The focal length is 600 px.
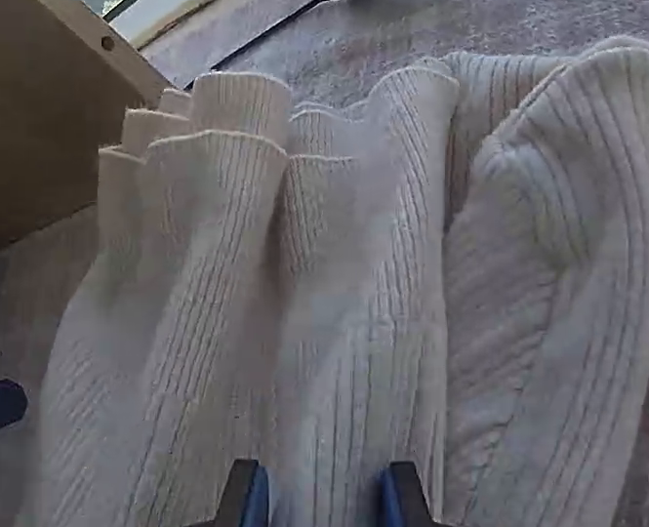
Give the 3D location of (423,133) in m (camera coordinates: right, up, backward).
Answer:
(0.028, 0.037, -0.165)

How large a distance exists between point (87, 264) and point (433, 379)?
282 mm

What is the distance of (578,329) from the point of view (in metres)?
0.130

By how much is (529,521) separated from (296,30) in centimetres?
26.0

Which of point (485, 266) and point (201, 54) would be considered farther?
point (201, 54)

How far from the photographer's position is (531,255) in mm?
143

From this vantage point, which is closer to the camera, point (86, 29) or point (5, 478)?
point (86, 29)

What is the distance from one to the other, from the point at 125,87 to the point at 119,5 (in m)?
0.200

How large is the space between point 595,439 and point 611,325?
0.086 ft

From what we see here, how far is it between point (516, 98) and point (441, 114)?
0.023m

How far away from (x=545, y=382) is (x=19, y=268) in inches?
16.89

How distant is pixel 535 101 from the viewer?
149 mm

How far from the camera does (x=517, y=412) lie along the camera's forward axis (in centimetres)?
13.1

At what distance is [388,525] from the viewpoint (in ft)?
0.332

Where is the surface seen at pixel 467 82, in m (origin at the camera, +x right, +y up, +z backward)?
(0.044, 0.057, -0.177)

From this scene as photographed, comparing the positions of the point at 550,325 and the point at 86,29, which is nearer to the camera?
the point at 550,325

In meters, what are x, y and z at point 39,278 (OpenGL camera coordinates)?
(-0.207, -0.008, -0.402)

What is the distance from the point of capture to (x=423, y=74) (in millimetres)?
177

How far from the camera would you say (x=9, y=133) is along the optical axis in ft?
1.068

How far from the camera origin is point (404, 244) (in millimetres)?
146

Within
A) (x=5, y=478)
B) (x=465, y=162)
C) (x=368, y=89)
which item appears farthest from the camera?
(x=5, y=478)

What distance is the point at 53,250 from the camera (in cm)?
40.2

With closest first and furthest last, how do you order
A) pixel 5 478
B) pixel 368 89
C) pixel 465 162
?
pixel 465 162 → pixel 368 89 → pixel 5 478
